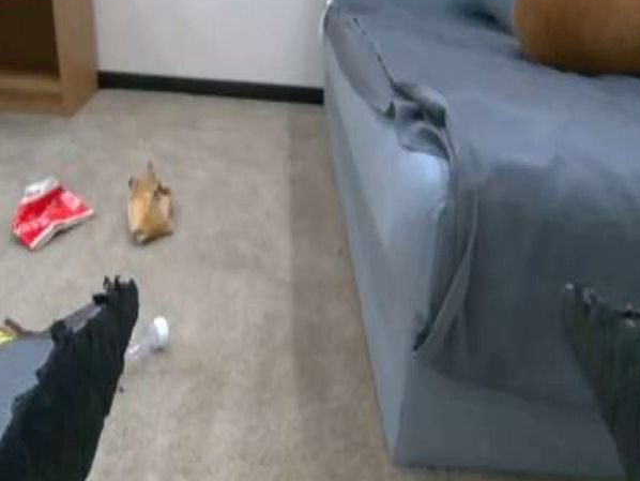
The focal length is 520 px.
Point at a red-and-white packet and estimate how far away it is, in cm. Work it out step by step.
Location: (49, 208)
Edge pixels: (13, 229), (73, 193)
Apparent span = √((73 - 13)² + (229 - 193)²) = 70 px
True span ≈ 13.8 cm
Depth = focal length · true span / apparent span = 520 · 13.8 / 70 = 102.5 cm
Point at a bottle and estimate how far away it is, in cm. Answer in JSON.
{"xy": [149, 340], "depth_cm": 76.1}
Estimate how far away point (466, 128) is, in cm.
49.4
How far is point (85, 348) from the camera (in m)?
0.091
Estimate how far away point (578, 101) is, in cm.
67.2
